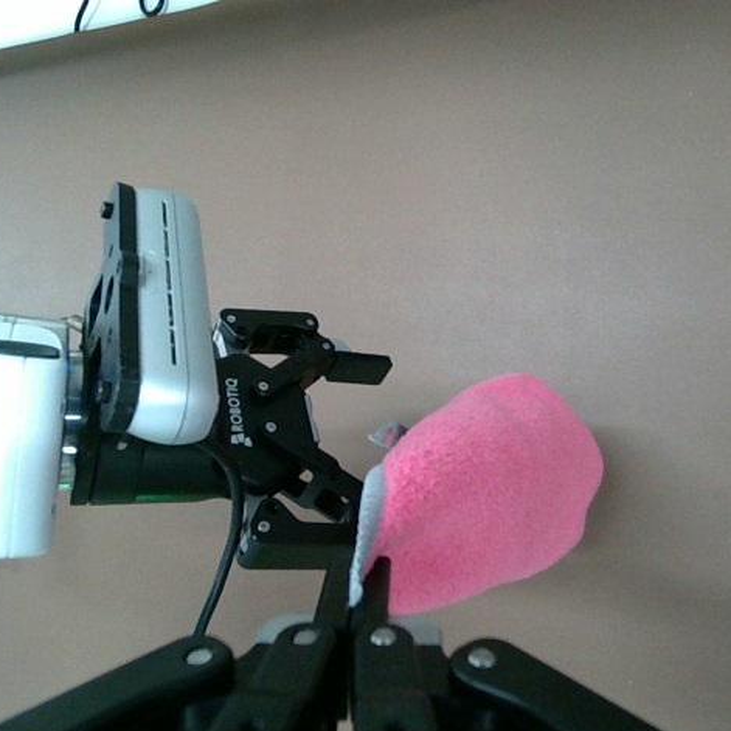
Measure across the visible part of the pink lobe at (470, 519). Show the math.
Actual size ≈ 6.4 cm
Edges: (433, 412), (494, 585)
Size in the image = √((494 − 433)² + (585 − 412)²) = 183 px
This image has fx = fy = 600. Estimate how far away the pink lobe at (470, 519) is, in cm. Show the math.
Distance from the camera = focal length × actual size / size in the image = 600 × 6.4 / 183 = 21.0 cm
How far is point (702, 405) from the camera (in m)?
0.471
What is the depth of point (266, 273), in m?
0.637
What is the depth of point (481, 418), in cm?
21.7
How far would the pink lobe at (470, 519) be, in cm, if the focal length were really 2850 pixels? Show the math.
Distance from the camera = focal length × actual size / size in the image = 2850 × 6.4 / 183 = 99.7 cm
